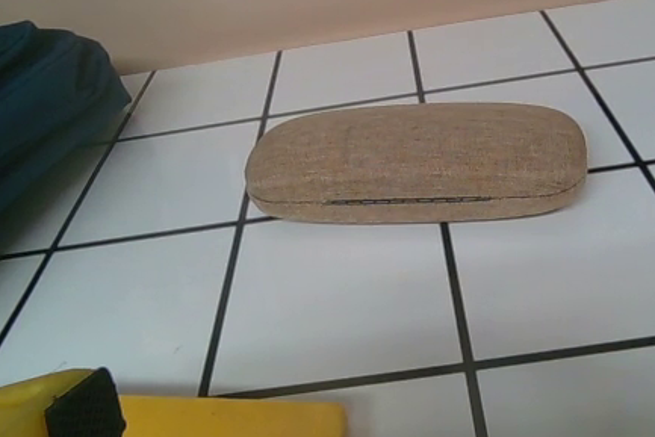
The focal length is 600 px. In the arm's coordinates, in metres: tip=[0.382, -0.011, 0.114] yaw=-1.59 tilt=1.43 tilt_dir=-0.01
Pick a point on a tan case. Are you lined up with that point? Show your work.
Tan case: at (416, 162)
Going straight down, the gripper lands: below the picture
Offset right in the picture ≈ -0.002 m
Offset up in the picture ≈ 0.173 m
Picture right, in the arm's axes = (cos(yaw), sin(yaw)) = (cos(-1.59), sin(-1.59)) = (-0.019, -1.000)
Picture up, in the arm's axes = (-sin(yaw), cos(yaw)) = (1.000, -0.019)
Move = offset right × picture right + offset up × picture up = -0.002 × (-0.019, -1.000) + 0.173 × (1.000, -0.019) = (0.173, -0.001) m
Goal = tip + move = (0.382, -0.011) + (0.173, -0.001) = (0.555, -0.012) m
Distance to move = √(0.173² + (-0.001)²) = 0.173 m
Lined up (within 0.02 m)? 0.173 ≥ 0.02, so no
